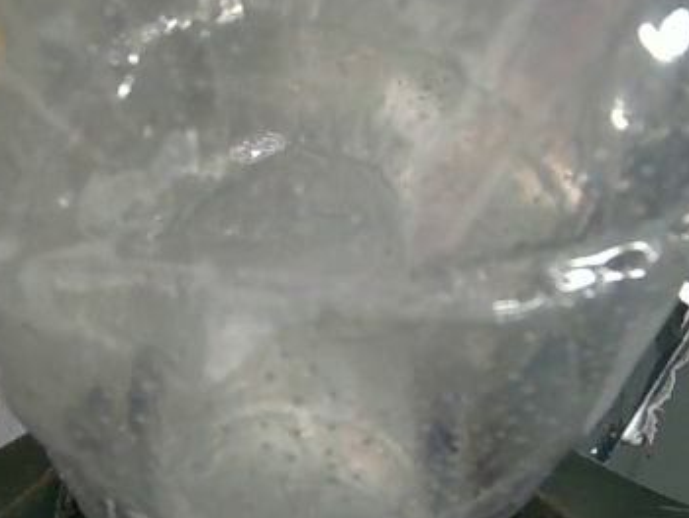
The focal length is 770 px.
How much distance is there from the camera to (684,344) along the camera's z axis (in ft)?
1.051

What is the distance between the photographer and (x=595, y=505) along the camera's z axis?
0.078 m

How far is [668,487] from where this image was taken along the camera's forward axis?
327mm

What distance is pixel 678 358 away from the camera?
320mm

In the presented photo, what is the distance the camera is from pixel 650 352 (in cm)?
31.9

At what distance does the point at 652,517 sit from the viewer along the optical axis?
0.073 meters
